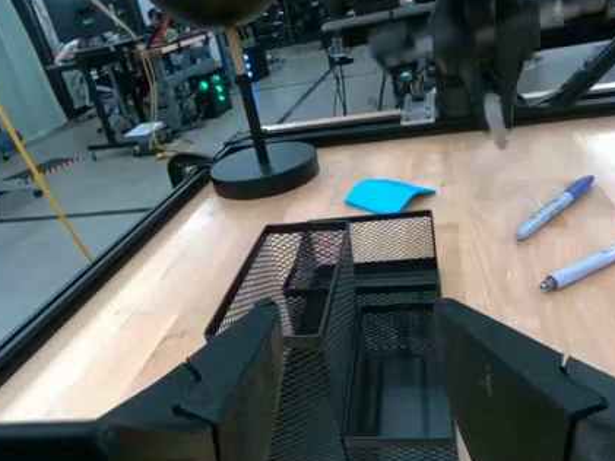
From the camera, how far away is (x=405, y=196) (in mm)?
529

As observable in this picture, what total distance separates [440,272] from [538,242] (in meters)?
0.09

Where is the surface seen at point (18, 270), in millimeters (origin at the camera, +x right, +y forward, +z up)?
(-1723, 2806, -239)

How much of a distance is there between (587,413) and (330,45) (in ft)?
4.41

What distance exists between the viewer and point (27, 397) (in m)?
0.36

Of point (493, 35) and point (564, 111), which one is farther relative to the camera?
point (564, 111)

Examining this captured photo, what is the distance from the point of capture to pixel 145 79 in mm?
4939

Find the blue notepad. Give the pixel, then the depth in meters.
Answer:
[387, 196], 0.537 meters

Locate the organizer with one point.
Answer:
[349, 315]

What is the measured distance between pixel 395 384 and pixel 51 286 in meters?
2.65

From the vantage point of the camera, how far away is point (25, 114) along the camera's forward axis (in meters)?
5.55

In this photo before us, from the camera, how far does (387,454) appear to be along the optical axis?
0.25m

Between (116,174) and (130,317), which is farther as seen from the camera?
(116,174)

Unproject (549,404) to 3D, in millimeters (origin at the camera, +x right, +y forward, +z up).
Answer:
(32, 62, -23)

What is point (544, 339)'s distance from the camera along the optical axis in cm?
30.8

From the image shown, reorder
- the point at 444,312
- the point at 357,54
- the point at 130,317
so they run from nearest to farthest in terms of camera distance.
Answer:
1. the point at 444,312
2. the point at 130,317
3. the point at 357,54

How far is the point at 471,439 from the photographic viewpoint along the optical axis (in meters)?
0.09

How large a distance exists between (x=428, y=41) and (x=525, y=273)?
0.21m

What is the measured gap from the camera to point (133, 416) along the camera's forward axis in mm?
58
